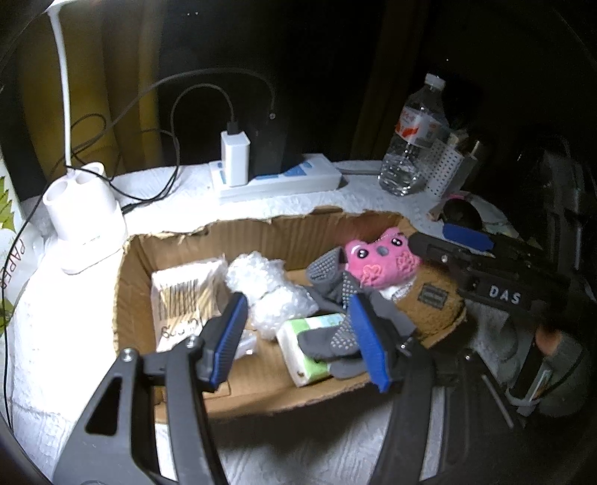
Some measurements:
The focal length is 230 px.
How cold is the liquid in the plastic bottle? I can't tell its temperature from a photo.
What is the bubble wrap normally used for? Cushioning fragile items.
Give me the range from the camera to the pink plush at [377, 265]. About 20.0 centimeters.
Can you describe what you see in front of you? A shallow cardboard box holding a pink animal-faced item, bubble wrap, a bag of thin sticks and some grey dotted fabric sits on a white-covered table, with a power strip and a plastic bottle behind it.
